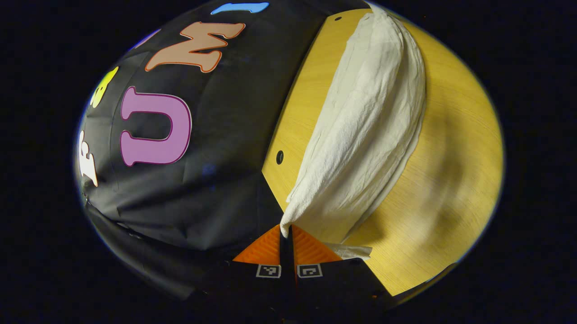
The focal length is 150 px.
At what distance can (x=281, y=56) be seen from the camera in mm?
403

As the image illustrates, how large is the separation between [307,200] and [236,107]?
1.504 feet

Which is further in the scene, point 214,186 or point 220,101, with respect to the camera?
point 214,186

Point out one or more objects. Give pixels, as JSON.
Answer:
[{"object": "white trousers", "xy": [365, 135]}, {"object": "wooden table", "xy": [455, 148]}]

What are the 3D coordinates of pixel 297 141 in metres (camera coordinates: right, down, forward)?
(0.030, -0.086, 0.460)

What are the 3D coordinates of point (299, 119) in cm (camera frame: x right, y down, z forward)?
(4.0, -17.4, 46.3)

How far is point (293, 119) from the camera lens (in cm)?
49.7

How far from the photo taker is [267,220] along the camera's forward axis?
0.688 metres

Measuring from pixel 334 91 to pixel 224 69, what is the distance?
35.7 cm

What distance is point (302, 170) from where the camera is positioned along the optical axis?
40.5 cm

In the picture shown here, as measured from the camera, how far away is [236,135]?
502 mm

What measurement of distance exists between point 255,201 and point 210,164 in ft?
0.935

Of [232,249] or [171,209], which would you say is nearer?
[171,209]

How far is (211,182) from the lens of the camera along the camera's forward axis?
20.29 inches

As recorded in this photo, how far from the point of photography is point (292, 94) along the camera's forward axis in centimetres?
52.4

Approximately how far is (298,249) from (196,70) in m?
0.548

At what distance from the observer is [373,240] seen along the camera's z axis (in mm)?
179

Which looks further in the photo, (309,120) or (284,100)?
(284,100)
